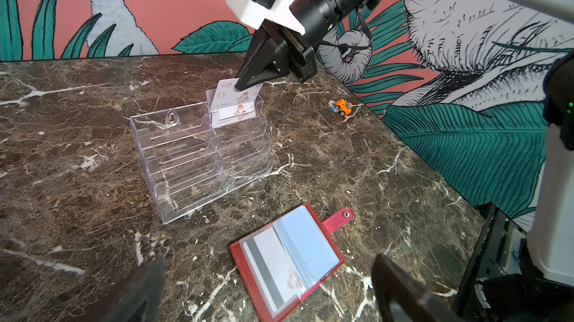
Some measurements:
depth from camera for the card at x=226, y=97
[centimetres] Approx. 31.5 cm.
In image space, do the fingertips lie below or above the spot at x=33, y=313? Above.
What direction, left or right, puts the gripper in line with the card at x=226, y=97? Left.
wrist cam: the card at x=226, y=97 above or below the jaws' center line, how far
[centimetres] Up 0.6 cm.
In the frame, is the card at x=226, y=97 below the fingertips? No.
